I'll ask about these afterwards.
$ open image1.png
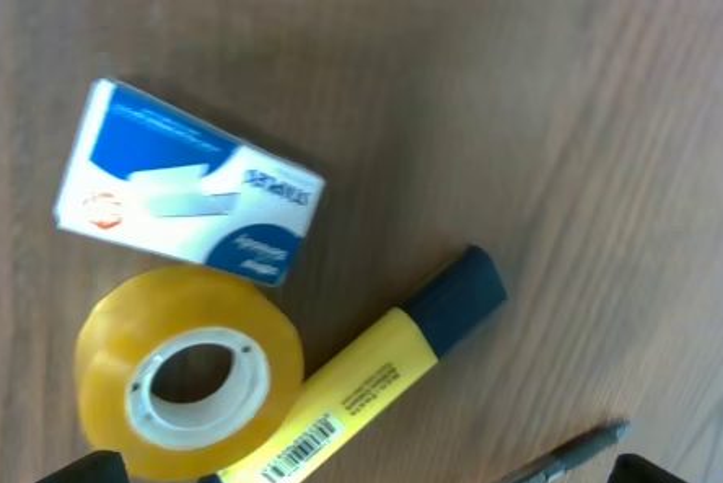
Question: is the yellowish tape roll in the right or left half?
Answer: left

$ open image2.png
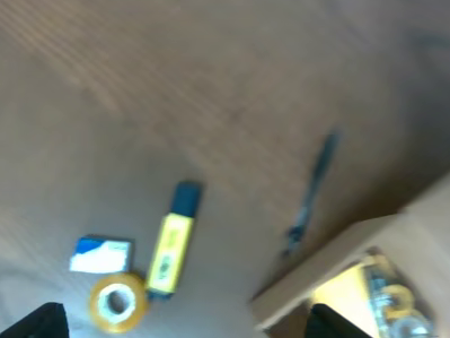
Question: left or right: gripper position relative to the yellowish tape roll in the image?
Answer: right

